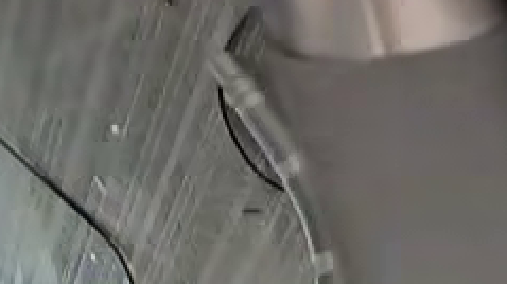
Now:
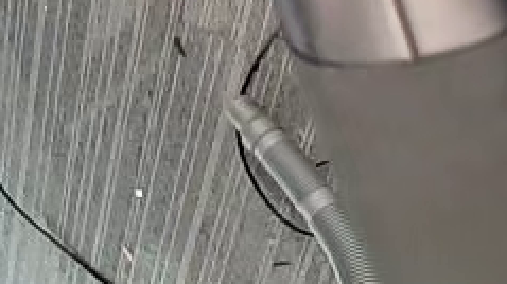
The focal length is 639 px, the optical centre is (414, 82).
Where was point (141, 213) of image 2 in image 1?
[115, 147]
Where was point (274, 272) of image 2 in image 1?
[244, 218]
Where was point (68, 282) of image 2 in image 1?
[38, 203]
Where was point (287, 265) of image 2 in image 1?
[257, 213]
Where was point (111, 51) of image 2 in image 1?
out of view
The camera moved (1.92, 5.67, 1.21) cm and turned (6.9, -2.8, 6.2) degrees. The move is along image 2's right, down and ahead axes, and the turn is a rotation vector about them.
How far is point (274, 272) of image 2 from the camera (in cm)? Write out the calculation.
Match in image 1: (244, 218)
Lens distortion: small
Without the rotation = (244, 218) rotated by (-6.9, 2.8, -6.2) degrees = (292, 315)
Shift in y = 315 - 272 = 43 px
Pixels from centre = 315 - 82 = 233 px
Depth = (focal length * move down - pixels from centre * move ahead) / shift = (639 * 5.67 - 233 * 1.21) / 43 = (3623.13 - 281.93) / 43 = 3341.2 / 43 = 77.7 cm
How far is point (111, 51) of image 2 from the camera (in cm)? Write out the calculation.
Match in image 1: out of view, so can't triangulate
Depth ≈ 73.3 cm
